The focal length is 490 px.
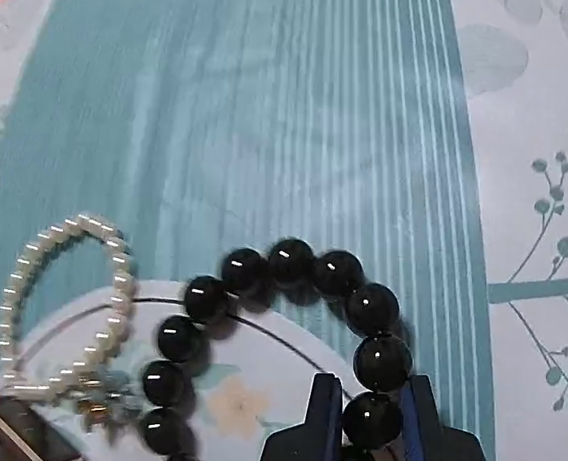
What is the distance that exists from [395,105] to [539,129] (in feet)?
0.168

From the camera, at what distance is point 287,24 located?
0.642ft

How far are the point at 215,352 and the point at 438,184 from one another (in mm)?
91

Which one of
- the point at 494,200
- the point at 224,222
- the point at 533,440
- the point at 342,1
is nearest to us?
the point at 533,440

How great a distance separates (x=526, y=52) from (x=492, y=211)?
6.8 cm

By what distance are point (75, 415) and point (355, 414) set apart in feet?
0.361

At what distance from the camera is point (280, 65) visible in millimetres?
188

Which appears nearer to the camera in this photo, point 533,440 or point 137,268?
point 533,440

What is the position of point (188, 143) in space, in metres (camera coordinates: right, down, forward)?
(-0.038, -0.034, 0.188)

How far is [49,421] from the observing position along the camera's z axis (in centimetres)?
16.9

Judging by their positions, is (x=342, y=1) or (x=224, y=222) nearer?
(x=224, y=222)

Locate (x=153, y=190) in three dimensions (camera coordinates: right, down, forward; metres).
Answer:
(-0.051, -0.016, 0.186)

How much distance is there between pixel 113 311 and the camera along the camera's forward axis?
174mm

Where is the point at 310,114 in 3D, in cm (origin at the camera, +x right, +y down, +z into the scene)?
(0.9, -4.2, 17.6)

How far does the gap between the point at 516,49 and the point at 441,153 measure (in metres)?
0.056

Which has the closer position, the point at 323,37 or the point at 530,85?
the point at 530,85

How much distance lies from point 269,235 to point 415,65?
0.082 metres

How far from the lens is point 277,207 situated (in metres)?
0.167

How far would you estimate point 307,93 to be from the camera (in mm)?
180

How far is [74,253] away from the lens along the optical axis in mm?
189

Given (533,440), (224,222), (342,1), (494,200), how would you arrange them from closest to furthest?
(533,440) → (494,200) → (224,222) → (342,1)

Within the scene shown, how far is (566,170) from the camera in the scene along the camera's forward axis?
0.142 meters

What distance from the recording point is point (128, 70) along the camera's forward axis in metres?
0.215
